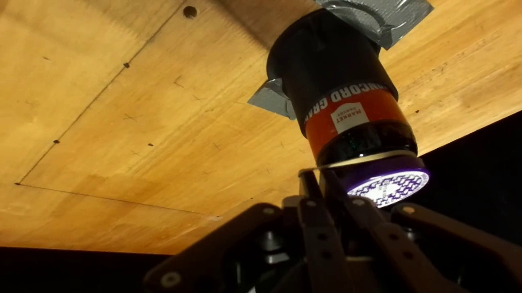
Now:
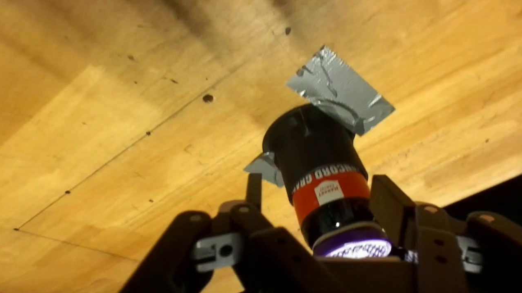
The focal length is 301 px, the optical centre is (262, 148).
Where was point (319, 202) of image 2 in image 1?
[338, 130]
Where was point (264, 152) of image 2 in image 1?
[270, 79]
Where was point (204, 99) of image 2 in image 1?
[186, 13]
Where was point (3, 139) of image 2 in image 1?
out of view
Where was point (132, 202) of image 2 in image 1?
[130, 147]
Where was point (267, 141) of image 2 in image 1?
[272, 66]
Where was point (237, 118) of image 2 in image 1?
[231, 37]
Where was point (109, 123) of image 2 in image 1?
[76, 55]
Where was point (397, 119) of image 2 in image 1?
[435, 23]
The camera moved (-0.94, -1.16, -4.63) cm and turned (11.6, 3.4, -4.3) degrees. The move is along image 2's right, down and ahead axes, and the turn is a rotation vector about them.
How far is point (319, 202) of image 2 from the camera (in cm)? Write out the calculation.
Same point in image 1: (338, 130)
Lens distortion: small
Without the rotation = (338, 130) rotated by (-11.6, -3.4, 4.3) degrees = (319, 196)
Shift in y = 196 − 202 = -6 px, too small to triangulate
Depth ≈ 24.7 cm
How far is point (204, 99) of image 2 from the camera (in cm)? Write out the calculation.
Same point in image 1: (186, 13)
Lens distortion: small
Without the rotation = (186, 13) rotated by (-11.6, -3.4, 4.3) degrees = (180, 74)
Shift in y = 74 − 99 = -25 px
Pixels from centre = 74 − 148 = -74 px
Depth = (focal length × move down − pixels from centre × move ahead) ÷ shift = (301 × (-1.16) − (-74) × (-4.63)) ÷ (-25) = (-349.16 − 342.62) ÷ (-25) = -691.78 ÷ (-25) = 27.7 cm
